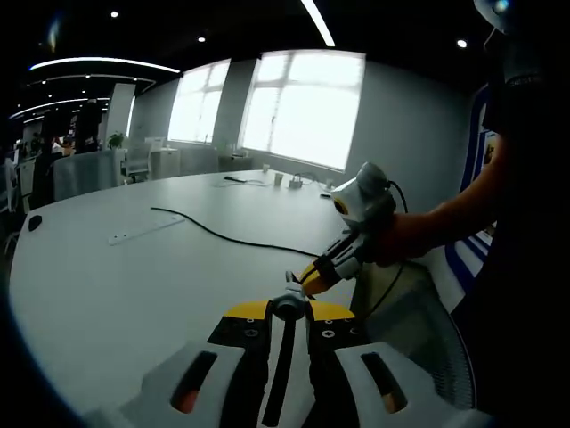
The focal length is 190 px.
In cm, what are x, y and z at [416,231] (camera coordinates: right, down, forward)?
(17.2, 2.1, 21.0)

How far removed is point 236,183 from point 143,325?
115.4 cm

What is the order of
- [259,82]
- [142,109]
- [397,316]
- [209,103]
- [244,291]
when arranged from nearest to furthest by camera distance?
1. [397,316]
2. [244,291]
3. [259,82]
4. [209,103]
5. [142,109]

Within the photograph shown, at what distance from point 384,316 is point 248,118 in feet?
11.023

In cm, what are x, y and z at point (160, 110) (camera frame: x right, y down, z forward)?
(-375.1, -311.1, 394.5)

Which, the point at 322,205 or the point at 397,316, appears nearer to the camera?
the point at 397,316

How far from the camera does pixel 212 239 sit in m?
0.526

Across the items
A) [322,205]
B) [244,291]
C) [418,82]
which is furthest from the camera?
[418,82]

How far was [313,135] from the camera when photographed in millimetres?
2523

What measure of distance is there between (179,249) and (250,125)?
3003 millimetres

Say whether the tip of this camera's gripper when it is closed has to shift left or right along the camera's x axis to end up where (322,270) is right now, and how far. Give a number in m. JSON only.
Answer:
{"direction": "right", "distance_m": 0.044}

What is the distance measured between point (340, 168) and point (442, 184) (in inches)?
57.39

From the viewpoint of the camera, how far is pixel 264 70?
258.9cm

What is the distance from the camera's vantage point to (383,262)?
23.9 centimetres

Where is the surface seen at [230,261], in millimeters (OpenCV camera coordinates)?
(-146, 115, 449)

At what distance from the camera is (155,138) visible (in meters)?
2.703

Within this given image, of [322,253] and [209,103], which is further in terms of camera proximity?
[209,103]

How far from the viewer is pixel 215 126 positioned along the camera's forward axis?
318.0cm

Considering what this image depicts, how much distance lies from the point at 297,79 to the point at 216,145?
1.897 meters

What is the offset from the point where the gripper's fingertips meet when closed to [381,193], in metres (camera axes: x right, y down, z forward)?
(0.116, -0.088, 0.104)

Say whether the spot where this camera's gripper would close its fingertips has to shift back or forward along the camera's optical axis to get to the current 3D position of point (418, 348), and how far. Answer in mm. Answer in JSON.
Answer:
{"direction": "forward", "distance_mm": 45}

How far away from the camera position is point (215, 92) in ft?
10.166

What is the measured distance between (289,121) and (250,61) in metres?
1.620

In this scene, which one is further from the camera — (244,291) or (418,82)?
(418,82)

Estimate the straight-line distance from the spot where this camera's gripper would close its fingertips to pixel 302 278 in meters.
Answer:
0.156

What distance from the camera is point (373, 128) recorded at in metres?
2.098

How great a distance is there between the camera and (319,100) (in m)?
2.345
